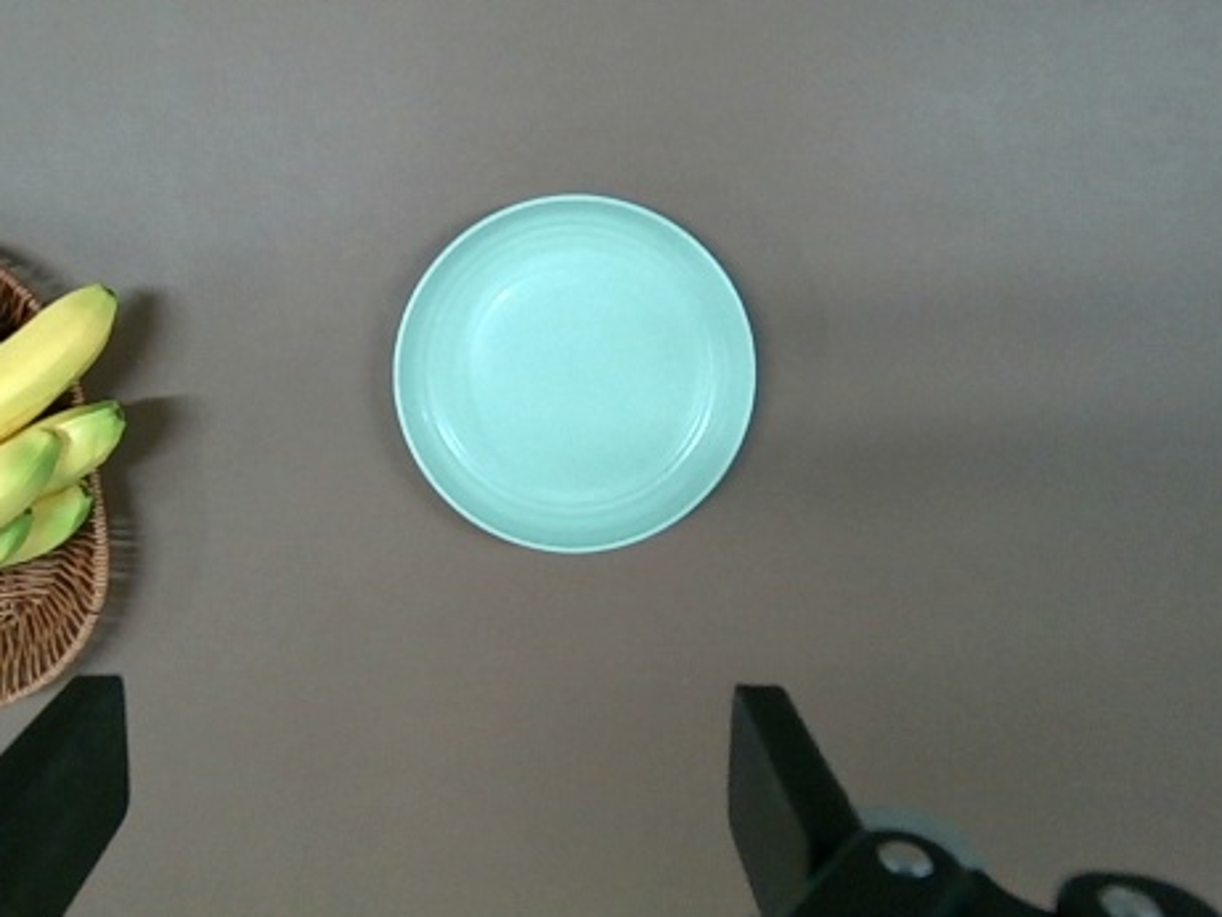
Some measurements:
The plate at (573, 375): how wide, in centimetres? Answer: approx. 19.9 cm
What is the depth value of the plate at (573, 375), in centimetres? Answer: approx. 58.3 cm
